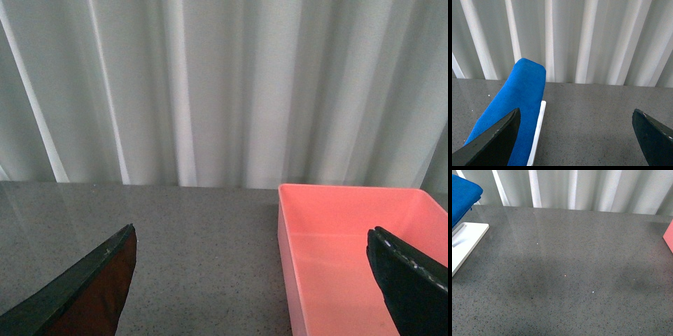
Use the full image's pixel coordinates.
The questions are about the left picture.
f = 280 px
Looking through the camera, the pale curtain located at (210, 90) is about 57.3 cm away.
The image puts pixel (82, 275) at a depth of 7.3 cm.
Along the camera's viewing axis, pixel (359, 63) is 51.1 cm out.
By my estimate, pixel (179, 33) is 49.9 cm from the camera.
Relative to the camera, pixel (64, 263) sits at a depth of 46.9 cm.
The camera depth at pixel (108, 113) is 59.3 cm.
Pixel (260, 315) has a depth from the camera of 38.9 cm.
